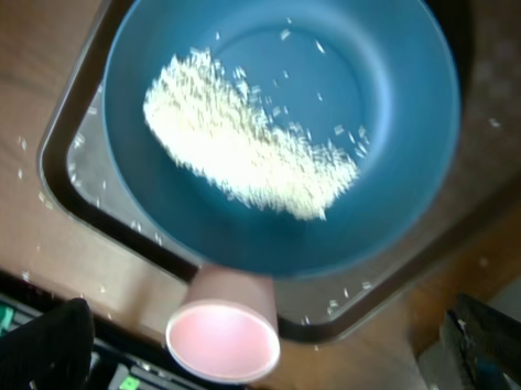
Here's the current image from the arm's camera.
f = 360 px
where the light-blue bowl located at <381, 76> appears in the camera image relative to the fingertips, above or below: above
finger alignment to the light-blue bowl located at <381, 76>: right 7.4 centimetres, up 4.7 centimetres
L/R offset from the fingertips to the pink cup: left 2.9 centimetres
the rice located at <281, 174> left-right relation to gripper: right
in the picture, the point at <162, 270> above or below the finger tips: above
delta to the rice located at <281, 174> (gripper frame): right 1.3 centimetres, down 2.3 centimetres, forward 17.4 centimetres
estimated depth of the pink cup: 25.7 centimetres
